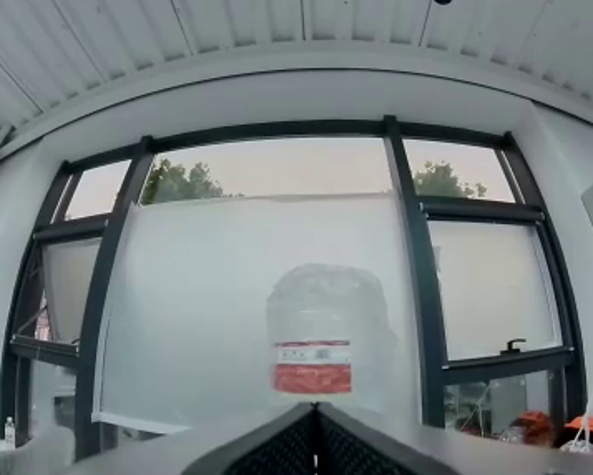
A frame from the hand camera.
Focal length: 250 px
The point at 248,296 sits forty-five inches from the camera.
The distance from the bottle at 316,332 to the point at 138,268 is forty-nine inches.
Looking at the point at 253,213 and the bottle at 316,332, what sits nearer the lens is the bottle at 316,332.
